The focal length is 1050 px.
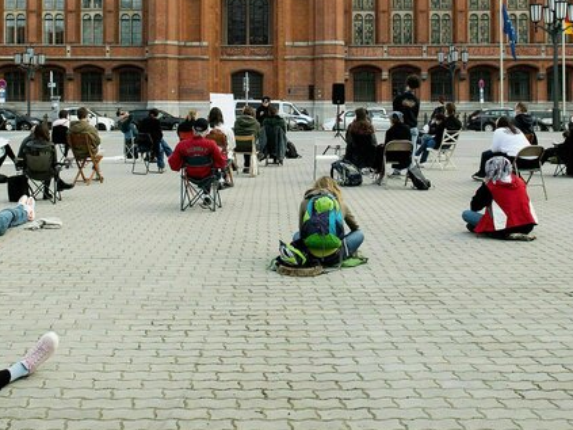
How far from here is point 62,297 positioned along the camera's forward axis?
27.4 feet

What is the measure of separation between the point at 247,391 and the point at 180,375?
1.69 feet

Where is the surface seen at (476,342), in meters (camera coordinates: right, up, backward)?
(1.22, -0.82, -6.85)

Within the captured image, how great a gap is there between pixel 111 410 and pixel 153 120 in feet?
65.8

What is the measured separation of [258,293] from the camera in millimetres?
8640

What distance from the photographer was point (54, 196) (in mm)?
16727

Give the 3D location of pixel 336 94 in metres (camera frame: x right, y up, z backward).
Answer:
(1.53, 3.69, -32.26)

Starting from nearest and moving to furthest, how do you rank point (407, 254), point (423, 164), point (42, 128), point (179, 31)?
point (407, 254) → point (42, 128) → point (423, 164) → point (179, 31)

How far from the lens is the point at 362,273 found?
9688 mm

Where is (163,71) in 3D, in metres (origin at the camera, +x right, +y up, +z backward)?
(-7.52, 8.76, -63.94)

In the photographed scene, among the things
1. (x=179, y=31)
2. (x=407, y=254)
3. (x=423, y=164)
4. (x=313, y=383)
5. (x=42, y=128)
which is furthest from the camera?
(x=179, y=31)

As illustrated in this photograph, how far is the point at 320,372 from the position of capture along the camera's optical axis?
6.07 m

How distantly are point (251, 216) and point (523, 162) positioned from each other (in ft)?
18.9

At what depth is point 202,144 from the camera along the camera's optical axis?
50.6ft

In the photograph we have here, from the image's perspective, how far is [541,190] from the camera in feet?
62.8

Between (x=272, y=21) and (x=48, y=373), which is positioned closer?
(x=48, y=373)

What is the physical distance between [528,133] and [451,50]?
119 ft

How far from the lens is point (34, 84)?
67.4m

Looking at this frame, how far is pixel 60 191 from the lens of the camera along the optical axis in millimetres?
18779

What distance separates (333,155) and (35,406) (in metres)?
26.0

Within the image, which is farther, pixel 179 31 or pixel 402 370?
pixel 179 31

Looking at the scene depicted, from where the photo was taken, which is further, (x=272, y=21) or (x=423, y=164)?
(x=272, y=21)

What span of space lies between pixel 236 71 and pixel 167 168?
133 ft
